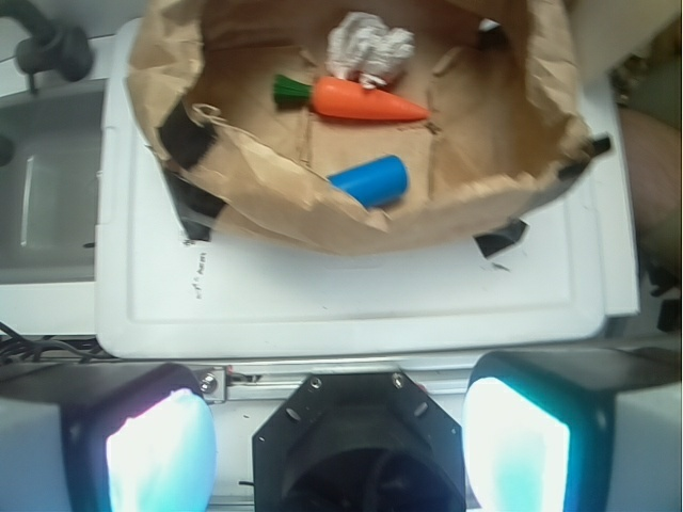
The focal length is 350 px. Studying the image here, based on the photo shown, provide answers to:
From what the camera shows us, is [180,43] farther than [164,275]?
No

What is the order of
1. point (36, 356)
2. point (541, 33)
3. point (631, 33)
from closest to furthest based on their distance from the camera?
1. point (541, 33)
2. point (631, 33)
3. point (36, 356)

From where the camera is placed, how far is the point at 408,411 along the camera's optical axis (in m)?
0.247

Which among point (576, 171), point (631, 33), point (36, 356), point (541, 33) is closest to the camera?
point (576, 171)

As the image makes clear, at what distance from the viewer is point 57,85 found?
30.1 cm

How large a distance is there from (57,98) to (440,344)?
1.323 feet

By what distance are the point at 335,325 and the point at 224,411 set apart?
0.371ft

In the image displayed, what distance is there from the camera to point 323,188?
5.95 inches

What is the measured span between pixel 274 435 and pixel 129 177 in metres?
0.232

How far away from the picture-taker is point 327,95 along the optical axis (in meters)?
0.266

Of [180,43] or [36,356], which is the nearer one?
[180,43]

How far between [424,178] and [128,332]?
0.265 meters

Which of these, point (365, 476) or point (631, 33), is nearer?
point (365, 476)

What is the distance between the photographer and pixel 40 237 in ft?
1.022

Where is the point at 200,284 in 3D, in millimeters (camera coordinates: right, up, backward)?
(-98, -18, -275)

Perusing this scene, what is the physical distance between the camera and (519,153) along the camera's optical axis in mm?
271

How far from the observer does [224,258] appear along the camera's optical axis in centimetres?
27.7

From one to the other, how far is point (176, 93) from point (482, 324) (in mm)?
258

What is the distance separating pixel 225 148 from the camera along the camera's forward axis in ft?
0.530

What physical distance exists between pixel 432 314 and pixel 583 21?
0.269m

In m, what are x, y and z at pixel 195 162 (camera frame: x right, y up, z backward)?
(-0.063, 0.048, -0.169)

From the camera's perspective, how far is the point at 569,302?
0.900 feet

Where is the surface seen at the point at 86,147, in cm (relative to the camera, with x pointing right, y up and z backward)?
(-22.3, 10.6, -31.6)
